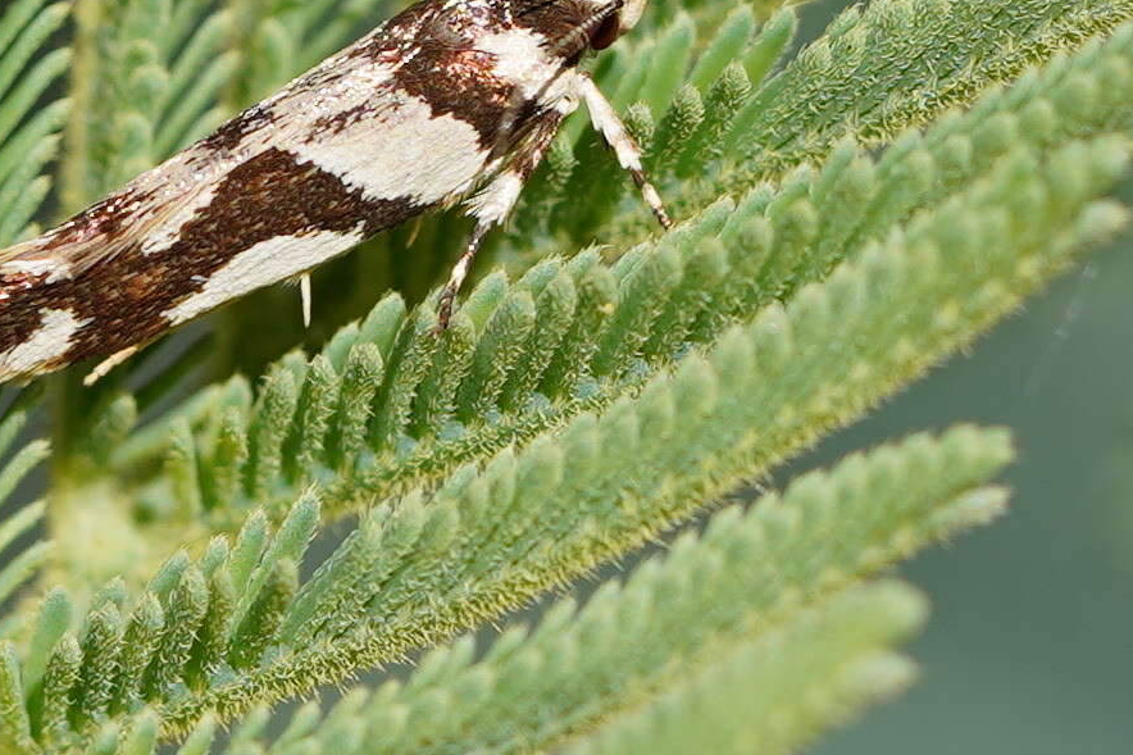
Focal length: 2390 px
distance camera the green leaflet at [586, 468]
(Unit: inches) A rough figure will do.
Its depth is about 1in.
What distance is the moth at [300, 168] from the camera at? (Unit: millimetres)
I'd estimate 37mm.
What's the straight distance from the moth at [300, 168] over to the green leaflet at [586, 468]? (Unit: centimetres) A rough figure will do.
approx 1cm
